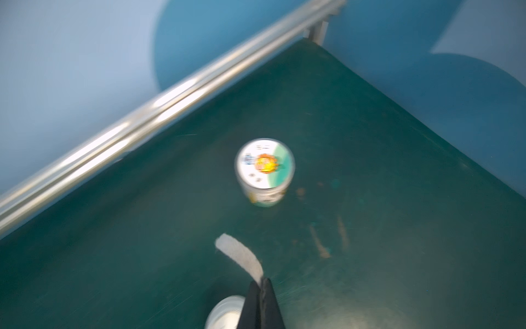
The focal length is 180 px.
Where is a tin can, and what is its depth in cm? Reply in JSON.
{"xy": [263, 159], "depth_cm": 26.8}
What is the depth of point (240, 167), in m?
0.265
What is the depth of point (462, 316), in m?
0.273
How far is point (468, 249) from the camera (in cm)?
30.2
